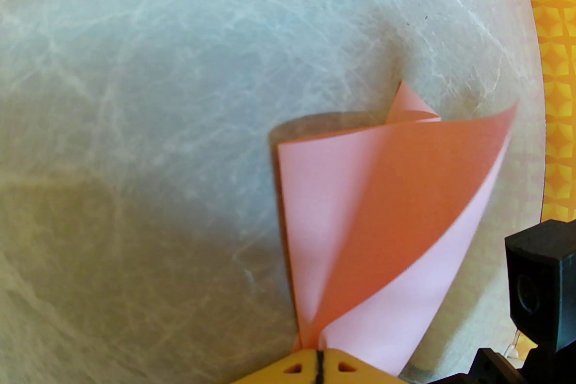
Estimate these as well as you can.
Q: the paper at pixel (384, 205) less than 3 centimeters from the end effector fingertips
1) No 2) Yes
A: 1)
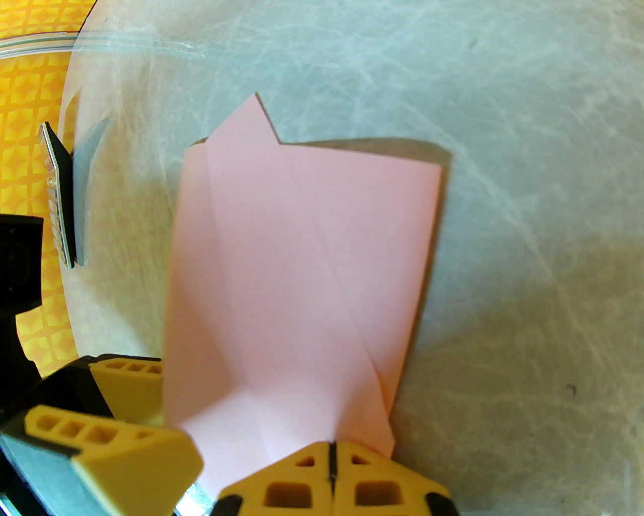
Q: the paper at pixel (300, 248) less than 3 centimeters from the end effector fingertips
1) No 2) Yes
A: 1)
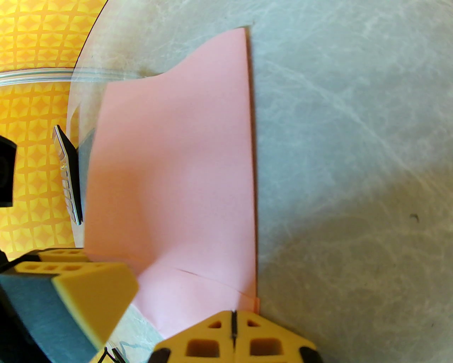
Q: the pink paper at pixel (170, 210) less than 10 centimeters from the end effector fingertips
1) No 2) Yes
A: 2)
